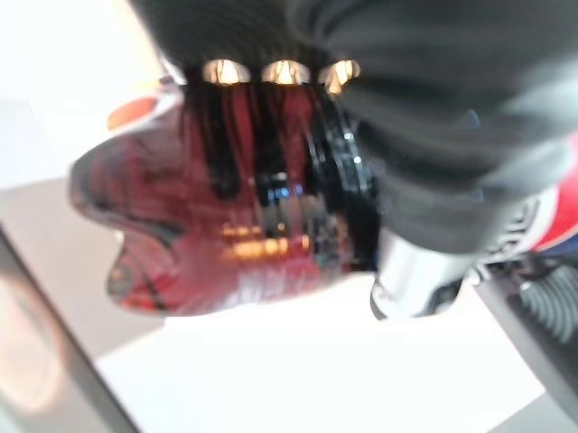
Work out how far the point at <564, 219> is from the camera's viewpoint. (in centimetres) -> about 11.9 centimetres
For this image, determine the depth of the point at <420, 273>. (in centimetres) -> about 7.7 centimetres
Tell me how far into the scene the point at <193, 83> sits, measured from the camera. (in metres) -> about 0.078 metres
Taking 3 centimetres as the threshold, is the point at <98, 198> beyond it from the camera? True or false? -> true
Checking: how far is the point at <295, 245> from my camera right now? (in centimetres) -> about 8.4 centimetres
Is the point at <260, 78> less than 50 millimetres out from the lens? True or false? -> false
